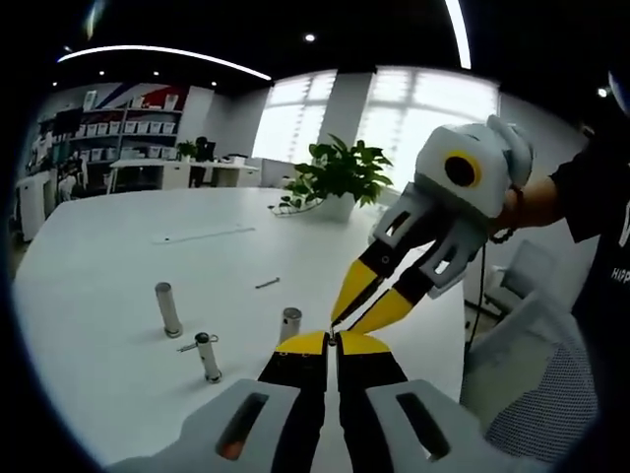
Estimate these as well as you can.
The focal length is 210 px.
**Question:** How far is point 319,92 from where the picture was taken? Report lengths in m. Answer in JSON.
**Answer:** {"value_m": 2.99}

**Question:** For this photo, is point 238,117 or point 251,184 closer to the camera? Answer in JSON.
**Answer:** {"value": "point 251,184"}

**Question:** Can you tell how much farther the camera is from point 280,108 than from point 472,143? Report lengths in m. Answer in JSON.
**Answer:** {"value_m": 3.48}

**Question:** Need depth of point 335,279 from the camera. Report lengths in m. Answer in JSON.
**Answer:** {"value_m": 0.41}

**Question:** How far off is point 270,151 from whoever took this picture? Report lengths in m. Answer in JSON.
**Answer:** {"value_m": 3.79}

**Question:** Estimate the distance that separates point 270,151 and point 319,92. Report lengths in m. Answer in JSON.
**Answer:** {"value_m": 1.52}

